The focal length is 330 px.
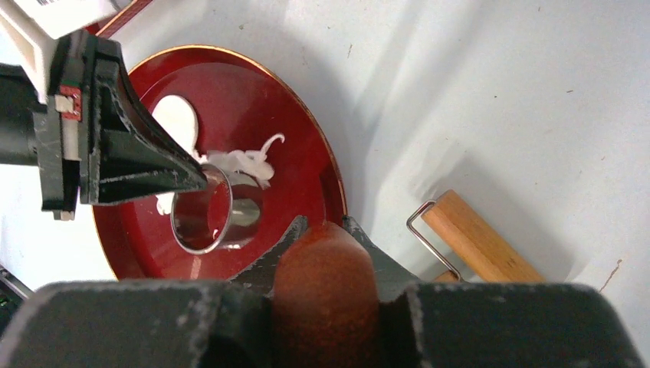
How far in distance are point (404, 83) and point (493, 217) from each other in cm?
11.8

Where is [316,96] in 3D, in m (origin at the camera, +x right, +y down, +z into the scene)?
(-0.009, -0.073, 0.274)

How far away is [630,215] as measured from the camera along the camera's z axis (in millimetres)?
206

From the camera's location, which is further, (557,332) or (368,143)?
(368,143)

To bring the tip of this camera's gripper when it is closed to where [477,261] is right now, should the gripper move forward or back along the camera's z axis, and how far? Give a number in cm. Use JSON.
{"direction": "forward", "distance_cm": 7.0}

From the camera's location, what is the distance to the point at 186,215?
280mm

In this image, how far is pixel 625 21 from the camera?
0.194 metres

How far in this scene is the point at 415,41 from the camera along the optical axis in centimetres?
23.9

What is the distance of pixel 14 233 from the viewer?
487 millimetres

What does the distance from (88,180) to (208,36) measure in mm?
172

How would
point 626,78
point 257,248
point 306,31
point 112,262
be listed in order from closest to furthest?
point 626,78
point 306,31
point 257,248
point 112,262

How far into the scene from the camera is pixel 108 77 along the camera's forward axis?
0.574ft

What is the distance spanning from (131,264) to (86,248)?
0.098m

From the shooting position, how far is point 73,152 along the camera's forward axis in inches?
7.21

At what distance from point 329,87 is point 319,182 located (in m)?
0.078

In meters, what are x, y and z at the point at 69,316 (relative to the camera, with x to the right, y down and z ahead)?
(-0.025, 0.013, 0.032)

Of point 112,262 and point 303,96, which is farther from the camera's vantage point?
point 112,262

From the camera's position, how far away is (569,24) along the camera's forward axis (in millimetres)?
203

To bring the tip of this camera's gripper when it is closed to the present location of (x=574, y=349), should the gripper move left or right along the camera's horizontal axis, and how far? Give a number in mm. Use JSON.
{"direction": "right", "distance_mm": 24}

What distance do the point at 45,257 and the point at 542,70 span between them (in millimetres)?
625

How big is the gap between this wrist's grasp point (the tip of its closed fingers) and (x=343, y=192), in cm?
10.6

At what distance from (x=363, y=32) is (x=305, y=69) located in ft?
0.181

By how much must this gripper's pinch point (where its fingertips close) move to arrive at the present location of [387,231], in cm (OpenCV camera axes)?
(4.9, 2.0, 11.9)

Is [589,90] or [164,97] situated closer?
[589,90]

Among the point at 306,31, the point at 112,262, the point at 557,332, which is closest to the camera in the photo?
the point at 557,332

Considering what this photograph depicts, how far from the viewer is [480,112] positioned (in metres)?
0.230

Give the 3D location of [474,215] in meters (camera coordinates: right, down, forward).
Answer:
(0.100, 0.021, 0.224)
